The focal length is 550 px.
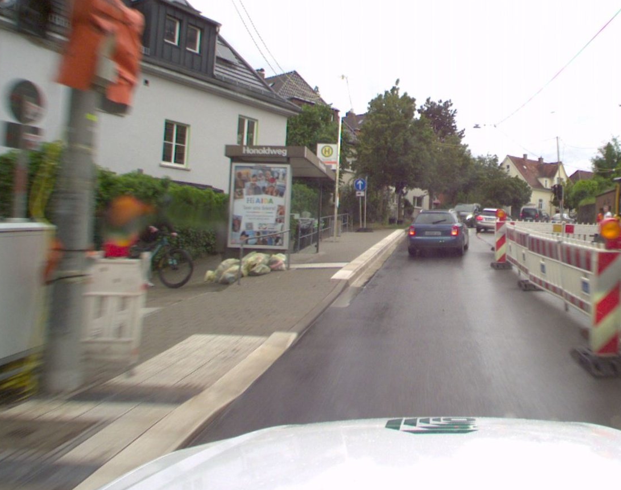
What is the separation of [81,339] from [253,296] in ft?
15.3

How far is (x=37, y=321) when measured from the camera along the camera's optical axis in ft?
17.3

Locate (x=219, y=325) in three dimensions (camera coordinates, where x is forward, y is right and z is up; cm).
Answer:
(743, -107, -98)

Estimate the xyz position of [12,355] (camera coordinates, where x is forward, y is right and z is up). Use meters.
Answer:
(5.07, -2.29, -0.85)

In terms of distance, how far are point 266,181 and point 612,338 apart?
8899mm

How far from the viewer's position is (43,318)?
5106mm

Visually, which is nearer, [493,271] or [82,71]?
[82,71]

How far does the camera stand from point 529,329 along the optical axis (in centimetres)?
659

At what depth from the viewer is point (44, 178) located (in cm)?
1010

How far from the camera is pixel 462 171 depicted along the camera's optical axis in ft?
170

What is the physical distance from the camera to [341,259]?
13.8 metres

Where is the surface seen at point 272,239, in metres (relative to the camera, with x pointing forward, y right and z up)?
(12.63, -0.74, 0.14)

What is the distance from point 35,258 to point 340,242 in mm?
14742

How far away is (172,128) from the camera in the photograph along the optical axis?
68.3 feet

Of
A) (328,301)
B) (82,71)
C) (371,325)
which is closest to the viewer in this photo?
(82,71)

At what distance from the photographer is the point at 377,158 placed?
31.7 meters

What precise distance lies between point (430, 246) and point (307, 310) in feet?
28.1

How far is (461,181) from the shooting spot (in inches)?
2001

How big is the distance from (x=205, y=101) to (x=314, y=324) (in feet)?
53.0

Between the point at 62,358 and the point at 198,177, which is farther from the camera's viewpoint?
the point at 198,177

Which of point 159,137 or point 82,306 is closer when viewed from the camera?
point 82,306

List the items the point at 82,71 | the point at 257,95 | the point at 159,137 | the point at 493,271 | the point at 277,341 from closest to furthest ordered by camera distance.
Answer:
the point at 82,71 → the point at 277,341 → the point at 493,271 → the point at 159,137 → the point at 257,95

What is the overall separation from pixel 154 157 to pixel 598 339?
17.9 meters
